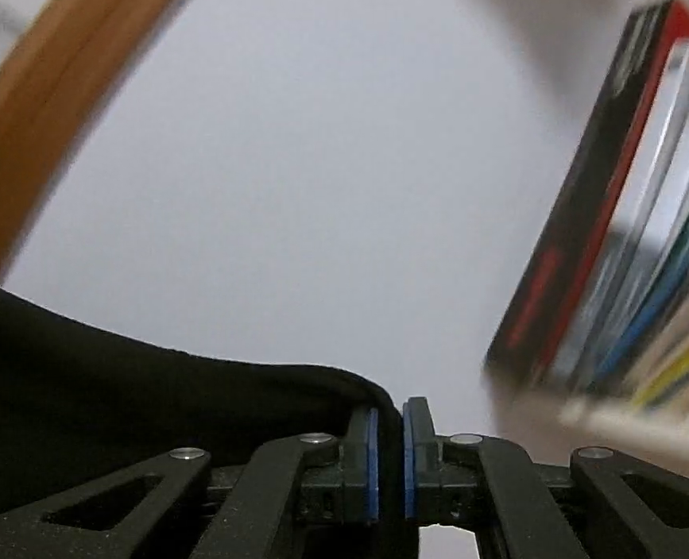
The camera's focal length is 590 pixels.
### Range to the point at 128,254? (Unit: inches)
Depth: 16 in.

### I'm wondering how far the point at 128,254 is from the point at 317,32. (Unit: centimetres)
My estimate is 22 cm.

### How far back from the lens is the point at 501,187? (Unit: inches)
The camera is 19 in from the point at 501,187.

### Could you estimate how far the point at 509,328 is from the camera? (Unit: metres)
Roughly 0.45 m.

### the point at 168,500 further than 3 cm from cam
Yes.

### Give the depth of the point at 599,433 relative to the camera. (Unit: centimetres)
It's about 39 cm away.

